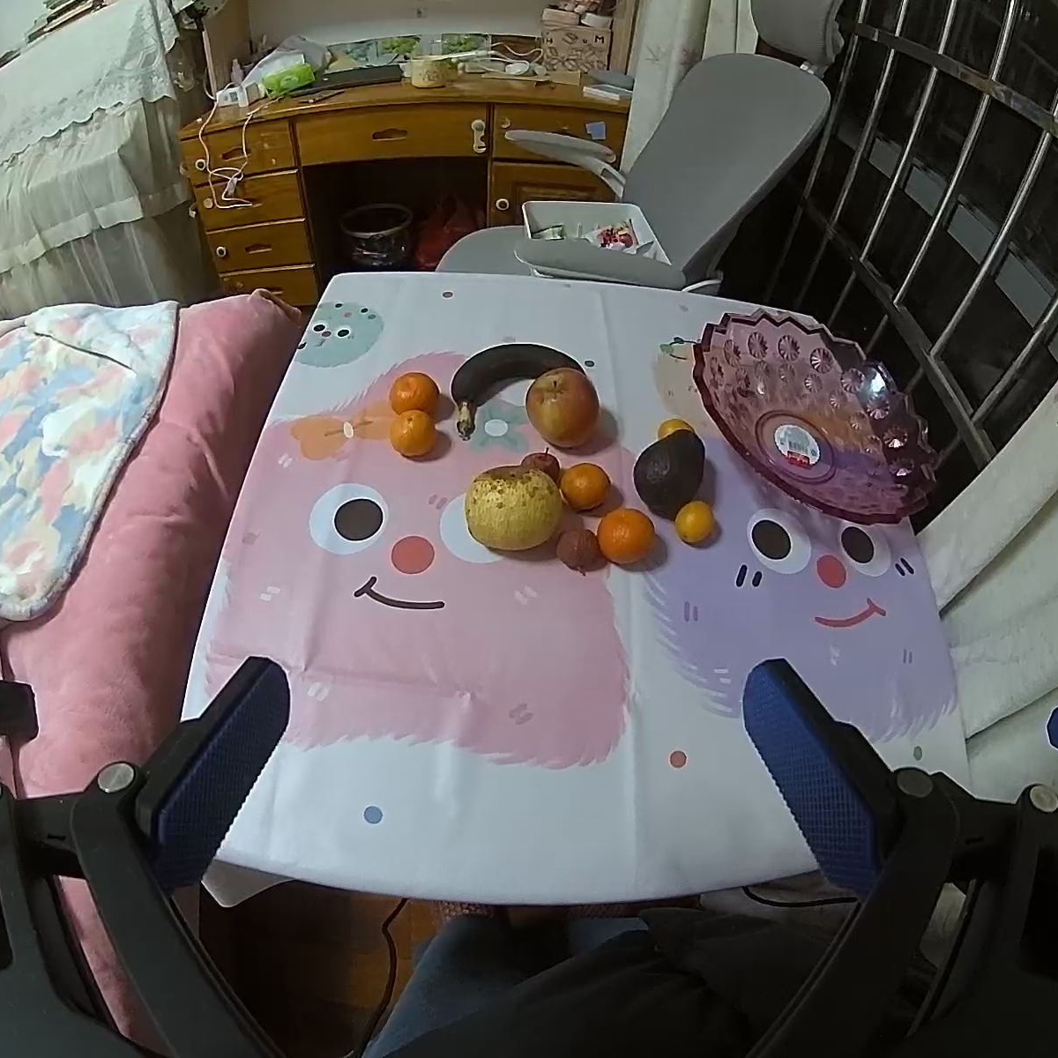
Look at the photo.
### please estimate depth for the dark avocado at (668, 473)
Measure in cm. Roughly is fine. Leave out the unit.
42

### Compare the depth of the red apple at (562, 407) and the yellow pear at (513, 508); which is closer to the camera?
yellow pear

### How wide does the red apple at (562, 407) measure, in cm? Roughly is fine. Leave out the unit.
6

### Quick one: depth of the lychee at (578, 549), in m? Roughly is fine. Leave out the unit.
0.41

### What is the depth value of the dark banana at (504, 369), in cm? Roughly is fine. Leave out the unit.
52

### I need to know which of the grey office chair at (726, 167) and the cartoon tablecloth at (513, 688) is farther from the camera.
grey office chair

